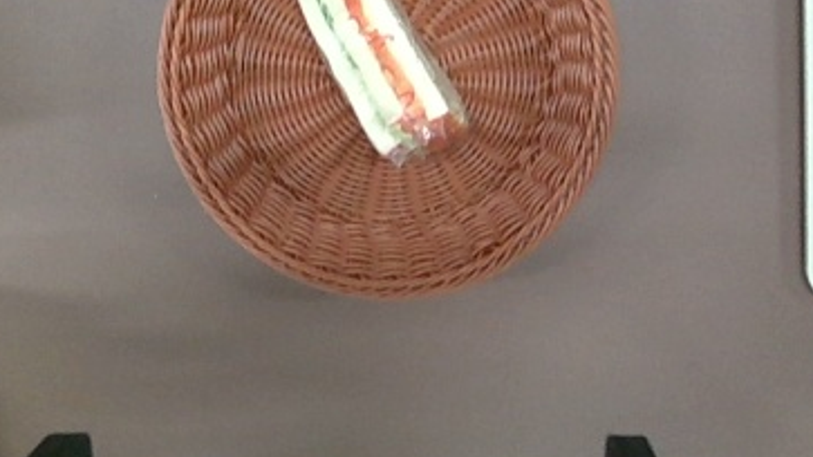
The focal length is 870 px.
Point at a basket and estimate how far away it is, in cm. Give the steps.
Pixel: (238, 162)
Edge pixels: (162, 114), (612, 24)
Size in the image = sqrt((612 - 162)**2 + (114 - 24)**2) = 459 px
Actual size ~ 29.1 cm
Depth = focal length * actual size / size in the image = 870 * 29.1 / 459 = 55.2 cm
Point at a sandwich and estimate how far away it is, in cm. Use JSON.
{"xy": [381, 54], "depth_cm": 50.7}
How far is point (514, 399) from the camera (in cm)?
66.8
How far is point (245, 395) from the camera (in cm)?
66.1
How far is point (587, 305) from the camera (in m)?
0.652
